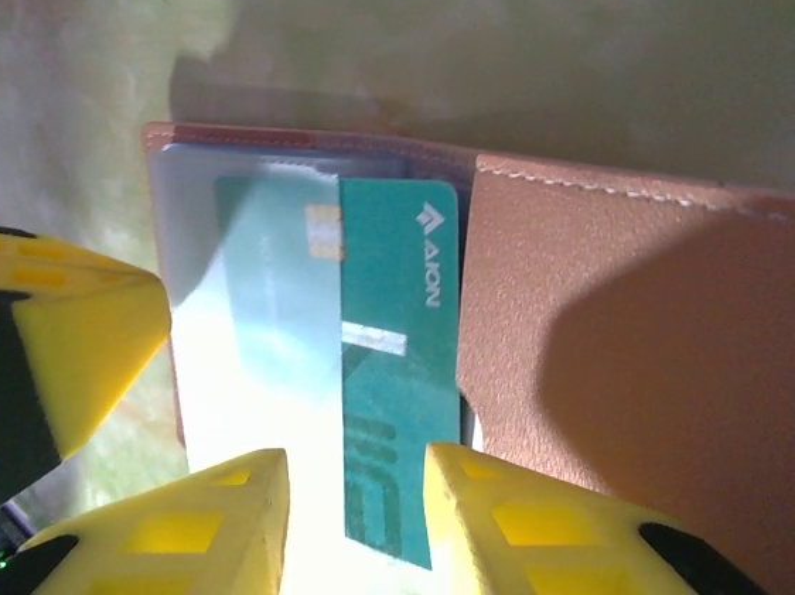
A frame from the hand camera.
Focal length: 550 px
Tapping the wallet on its right edge sends it which way, toward the centre or away from the centre of the image?
(1) away from the centre
(2) toward the centre
=> (2)
Looking at this photo, which side of the wallet holds the teal credit card at <401, 224>, left or right?
(1) left
(2) right
=> (1)
Sliding a ruler held flat across the picture from its top edge downward, which of the wallet or the teal credit card at <401, 224> does the ruler reach first?
(1) the teal credit card
(2) the wallet
=> (1)
